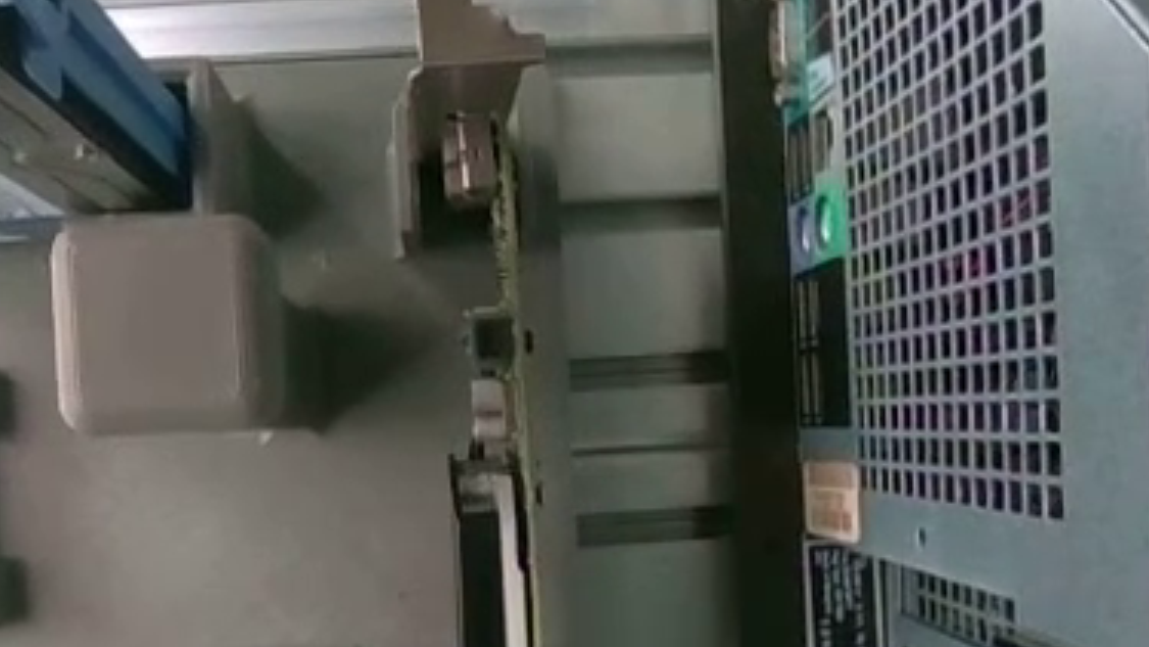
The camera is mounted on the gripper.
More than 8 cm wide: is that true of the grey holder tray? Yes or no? No.
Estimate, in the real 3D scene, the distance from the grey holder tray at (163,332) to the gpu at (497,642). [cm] 9.6 cm.
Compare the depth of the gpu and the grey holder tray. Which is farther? The gpu.
